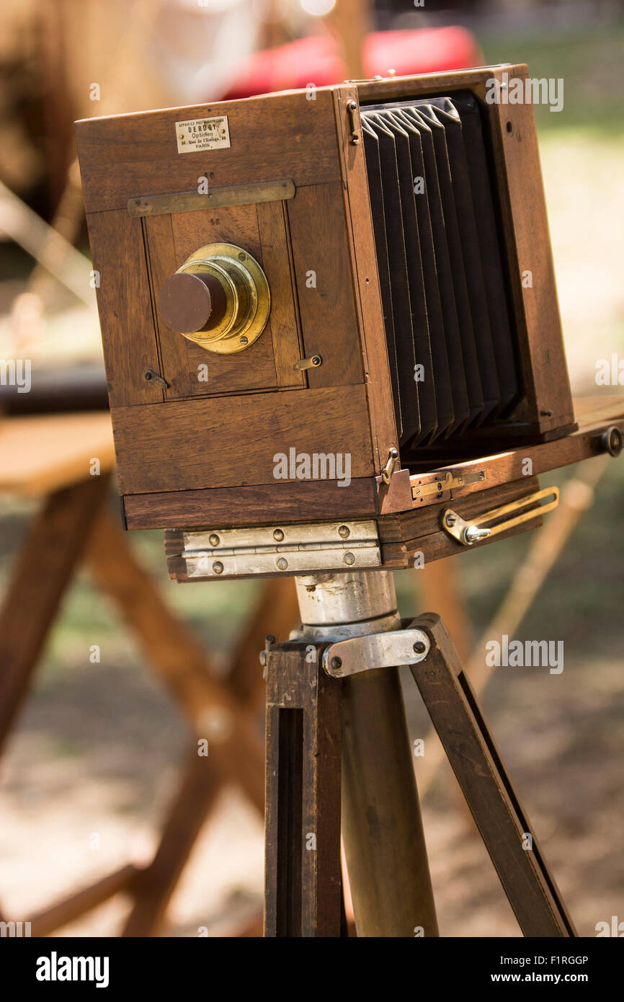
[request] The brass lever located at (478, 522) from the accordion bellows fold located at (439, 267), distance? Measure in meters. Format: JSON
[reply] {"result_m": 0.23}
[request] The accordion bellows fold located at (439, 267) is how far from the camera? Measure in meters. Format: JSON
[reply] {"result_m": 1.65}
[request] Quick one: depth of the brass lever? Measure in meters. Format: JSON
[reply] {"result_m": 1.60}
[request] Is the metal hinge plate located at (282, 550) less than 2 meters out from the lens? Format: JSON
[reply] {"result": true}
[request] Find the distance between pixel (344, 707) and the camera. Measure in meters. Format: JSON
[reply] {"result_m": 1.62}
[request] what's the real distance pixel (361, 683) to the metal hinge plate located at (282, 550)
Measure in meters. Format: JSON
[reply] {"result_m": 0.15}
